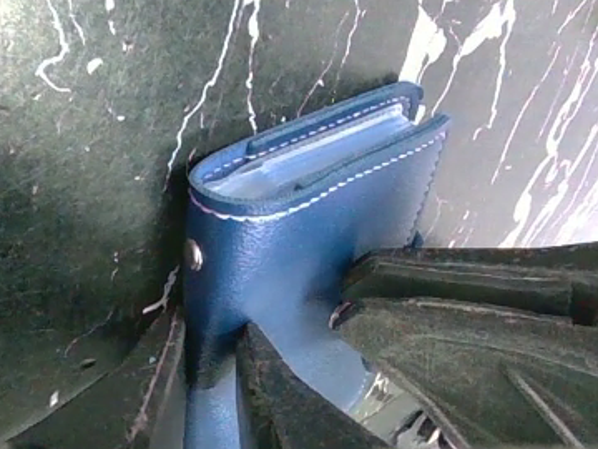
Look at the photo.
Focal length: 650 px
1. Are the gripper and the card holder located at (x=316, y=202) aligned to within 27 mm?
nope
